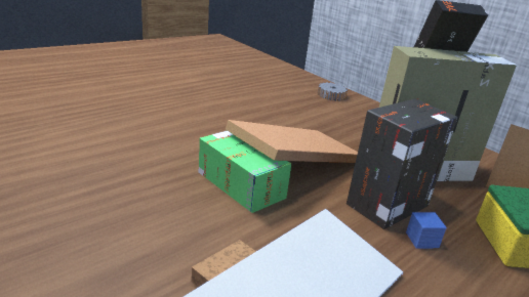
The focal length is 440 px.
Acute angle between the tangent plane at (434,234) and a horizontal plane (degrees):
90 deg
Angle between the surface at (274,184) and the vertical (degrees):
0 deg
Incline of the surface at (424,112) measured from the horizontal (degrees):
0 deg
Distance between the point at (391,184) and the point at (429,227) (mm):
43 millimeters
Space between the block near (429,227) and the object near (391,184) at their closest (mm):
12 millimeters
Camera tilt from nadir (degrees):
63 deg
